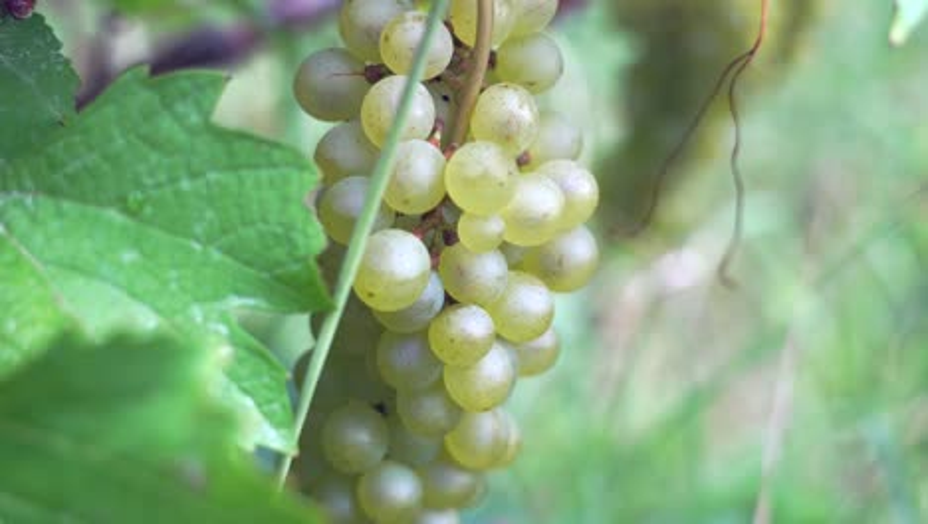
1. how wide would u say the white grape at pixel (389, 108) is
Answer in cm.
Approx. 1.3 cm
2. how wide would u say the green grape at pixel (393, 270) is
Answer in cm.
Approx. 1.5 cm
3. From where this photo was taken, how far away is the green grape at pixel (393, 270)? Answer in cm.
Approx. 35.2 cm
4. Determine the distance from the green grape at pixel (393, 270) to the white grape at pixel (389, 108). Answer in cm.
Approx. 3.0 cm
